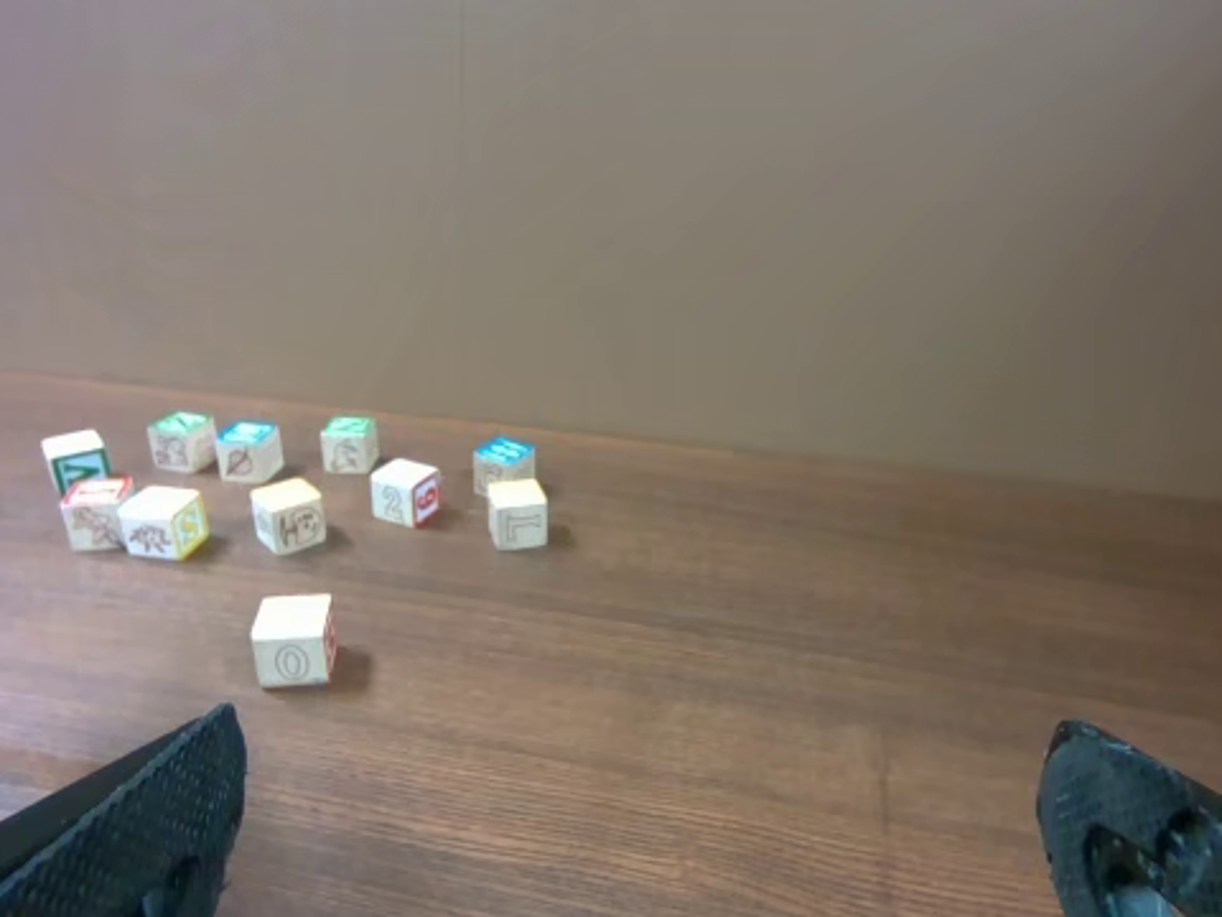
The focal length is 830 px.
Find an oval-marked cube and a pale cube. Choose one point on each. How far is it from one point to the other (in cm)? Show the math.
Oval-marked cube: at (161, 520), depth ~ 44.6 cm
Pale cube: at (291, 632), depth ~ 35.9 cm
Gap in the image plane ~ 11.6 cm
Depth gap = 44.6 - 35.9 = 8.7 cm
Total distance = sqrt(gap in the image plane**2 + depth gap**2) = sqrt(11.6**2 + 8.7**2) = 14.5 cm
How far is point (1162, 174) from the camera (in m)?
0.518
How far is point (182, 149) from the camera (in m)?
0.604
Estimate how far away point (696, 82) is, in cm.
53.7
